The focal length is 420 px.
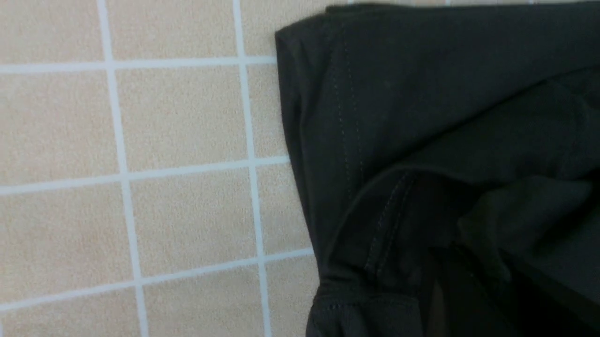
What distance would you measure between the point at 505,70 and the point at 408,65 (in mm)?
46

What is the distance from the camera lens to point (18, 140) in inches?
5.61

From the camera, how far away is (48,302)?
150 mm

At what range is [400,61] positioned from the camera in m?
0.165

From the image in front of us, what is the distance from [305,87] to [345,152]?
0.029m

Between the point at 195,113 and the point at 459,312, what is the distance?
0.114m

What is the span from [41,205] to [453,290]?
13.5 centimetres

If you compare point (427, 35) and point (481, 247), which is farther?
point (427, 35)

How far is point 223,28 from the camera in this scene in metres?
0.159

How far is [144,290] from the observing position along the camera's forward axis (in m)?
0.160

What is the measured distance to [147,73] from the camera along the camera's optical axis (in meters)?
0.153

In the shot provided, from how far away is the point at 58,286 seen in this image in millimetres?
150

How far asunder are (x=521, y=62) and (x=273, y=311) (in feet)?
0.487

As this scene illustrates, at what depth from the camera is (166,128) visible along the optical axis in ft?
0.513

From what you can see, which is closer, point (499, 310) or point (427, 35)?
point (499, 310)

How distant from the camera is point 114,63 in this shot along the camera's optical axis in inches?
5.87

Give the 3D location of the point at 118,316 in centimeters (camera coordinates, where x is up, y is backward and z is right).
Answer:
(-5.3, -15.8, -6.8)

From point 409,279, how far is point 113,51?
138 millimetres

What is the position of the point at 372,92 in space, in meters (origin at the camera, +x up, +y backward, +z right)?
(0.031, -0.163, 0.027)

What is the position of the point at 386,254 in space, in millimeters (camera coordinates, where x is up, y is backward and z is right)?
(-32, -166, 33)
